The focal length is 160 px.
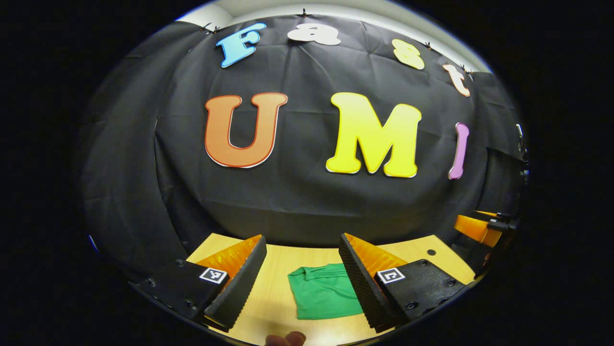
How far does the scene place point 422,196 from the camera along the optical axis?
456 mm

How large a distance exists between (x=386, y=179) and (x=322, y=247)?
371 millimetres

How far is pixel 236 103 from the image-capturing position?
1.440ft

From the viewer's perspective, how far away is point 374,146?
0.438 m

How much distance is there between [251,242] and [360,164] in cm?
41.2

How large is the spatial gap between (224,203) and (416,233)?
81.1cm

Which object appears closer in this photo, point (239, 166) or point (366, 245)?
point (366, 245)

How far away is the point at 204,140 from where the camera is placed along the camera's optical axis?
45.7 centimetres

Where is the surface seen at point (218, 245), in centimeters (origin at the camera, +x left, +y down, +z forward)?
(34.4, 31.1, 47.7)

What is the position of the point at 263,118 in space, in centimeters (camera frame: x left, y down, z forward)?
(13.6, -20.6, 44.7)

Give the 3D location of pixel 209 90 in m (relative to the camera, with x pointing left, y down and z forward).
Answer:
(0.384, -0.386, 0.427)

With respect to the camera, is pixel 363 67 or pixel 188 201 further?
pixel 188 201

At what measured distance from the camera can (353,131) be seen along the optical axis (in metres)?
0.433

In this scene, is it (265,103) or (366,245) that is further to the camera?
(265,103)

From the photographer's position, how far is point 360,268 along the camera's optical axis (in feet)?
0.255

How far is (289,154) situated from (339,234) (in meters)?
0.359

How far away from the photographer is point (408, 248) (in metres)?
0.479

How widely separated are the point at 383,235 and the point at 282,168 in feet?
1.580

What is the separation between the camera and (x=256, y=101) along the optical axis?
43.9 centimetres

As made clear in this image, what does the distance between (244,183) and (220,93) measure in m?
0.399

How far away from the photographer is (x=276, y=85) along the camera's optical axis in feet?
1.421
